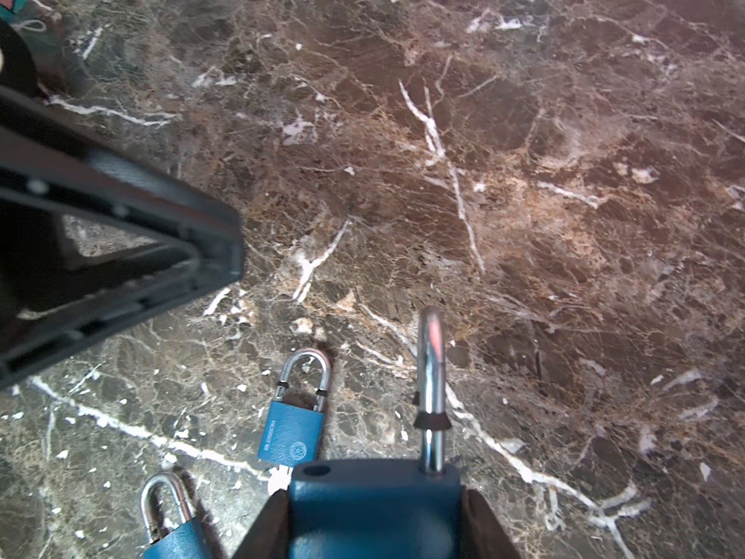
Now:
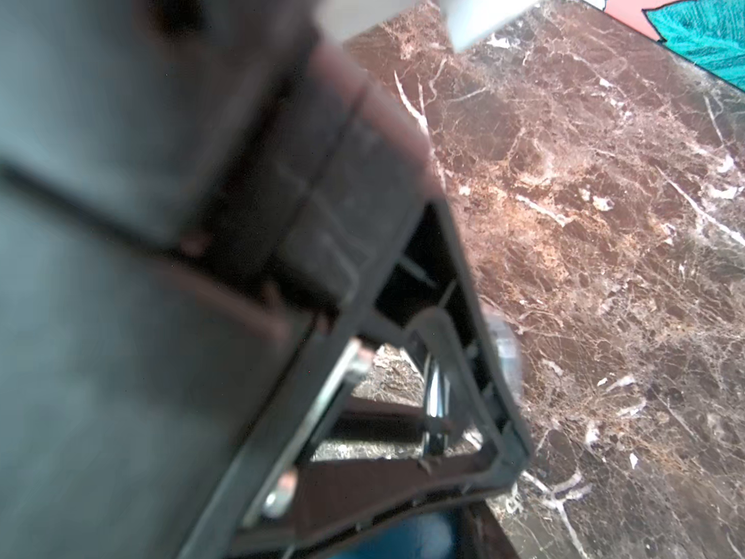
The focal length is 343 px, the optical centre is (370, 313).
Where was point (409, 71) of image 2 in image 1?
[414, 76]
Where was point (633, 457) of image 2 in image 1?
[705, 467]
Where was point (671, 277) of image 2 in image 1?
[744, 248]
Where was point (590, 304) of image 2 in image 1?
[636, 291]
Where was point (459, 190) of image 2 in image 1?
[474, 187]
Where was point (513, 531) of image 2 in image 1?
[554, 550]
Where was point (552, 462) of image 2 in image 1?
[599, 474]
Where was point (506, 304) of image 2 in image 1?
[532, 301]
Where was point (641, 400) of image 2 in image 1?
[711, 399]
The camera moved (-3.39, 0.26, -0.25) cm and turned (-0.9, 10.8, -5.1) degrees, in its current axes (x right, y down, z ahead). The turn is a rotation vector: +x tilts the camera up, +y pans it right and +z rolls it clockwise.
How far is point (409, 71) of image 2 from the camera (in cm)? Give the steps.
Match in image 1: (414, 76)
Lens distortion: small, but non-square pixels can throw off triangulation
Estimated depth ≈ 28.8 cm
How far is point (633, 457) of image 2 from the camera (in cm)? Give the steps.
Match in image 1: (705, 467)
Lens distortion: small, but non-square pixels can throw off triangulation
Estimated depth ≈ 22.8 cm
